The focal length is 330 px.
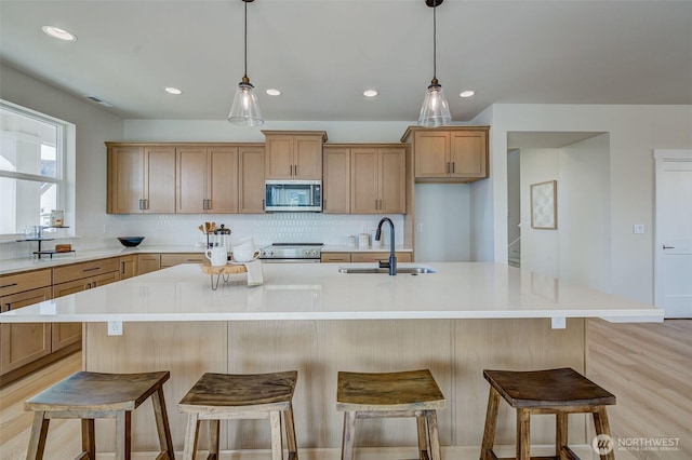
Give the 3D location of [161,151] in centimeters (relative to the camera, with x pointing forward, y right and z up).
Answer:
(422, -239, 102)

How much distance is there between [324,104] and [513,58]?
2.02 metres

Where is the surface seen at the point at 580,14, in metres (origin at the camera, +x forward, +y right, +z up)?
(2.20, 1.59, 1.46)

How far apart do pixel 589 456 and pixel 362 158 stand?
3.45m

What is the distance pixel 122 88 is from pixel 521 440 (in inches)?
173

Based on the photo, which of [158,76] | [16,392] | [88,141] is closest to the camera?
[16,392]

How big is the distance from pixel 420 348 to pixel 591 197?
13.2ft

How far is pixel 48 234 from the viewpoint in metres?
3.45

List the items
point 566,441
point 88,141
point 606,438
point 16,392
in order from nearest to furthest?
point 606,438 < point 566,441 < point 16,392 < point 88,141

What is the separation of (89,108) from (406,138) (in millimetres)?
3890

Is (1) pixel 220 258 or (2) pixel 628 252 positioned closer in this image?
(1) pixel 220 258

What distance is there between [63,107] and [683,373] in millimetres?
6367

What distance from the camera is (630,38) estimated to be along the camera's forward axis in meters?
2.49

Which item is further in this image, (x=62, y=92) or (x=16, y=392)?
(x=62, y=92)

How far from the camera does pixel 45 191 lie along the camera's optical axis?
3.45 meters

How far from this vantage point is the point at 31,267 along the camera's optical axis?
266cm

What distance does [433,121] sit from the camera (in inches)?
82.9

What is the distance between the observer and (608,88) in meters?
3.41

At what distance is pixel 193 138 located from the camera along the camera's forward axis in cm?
455

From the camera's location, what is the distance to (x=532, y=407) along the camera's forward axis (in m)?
1.21

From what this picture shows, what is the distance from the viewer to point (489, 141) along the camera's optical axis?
3.89 metres

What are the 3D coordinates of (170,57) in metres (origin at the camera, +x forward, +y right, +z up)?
(2.78, -1.50, 1.47)
